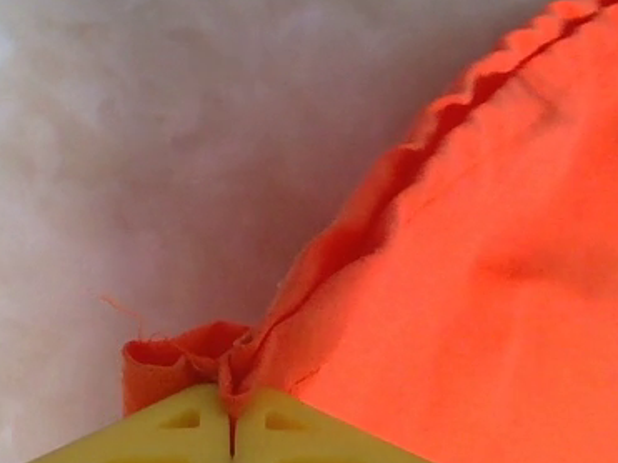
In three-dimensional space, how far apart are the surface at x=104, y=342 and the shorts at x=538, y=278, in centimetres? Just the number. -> 16
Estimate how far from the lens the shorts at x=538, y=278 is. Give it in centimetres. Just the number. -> 26
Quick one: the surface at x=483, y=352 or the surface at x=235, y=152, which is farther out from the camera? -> surface at x=483, y=352
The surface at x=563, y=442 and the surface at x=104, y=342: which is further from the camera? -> surface at x=563, y=442
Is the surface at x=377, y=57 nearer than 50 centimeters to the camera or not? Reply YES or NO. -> YES
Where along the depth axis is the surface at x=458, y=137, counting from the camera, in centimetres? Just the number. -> 22
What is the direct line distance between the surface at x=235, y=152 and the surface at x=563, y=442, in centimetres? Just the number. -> 17
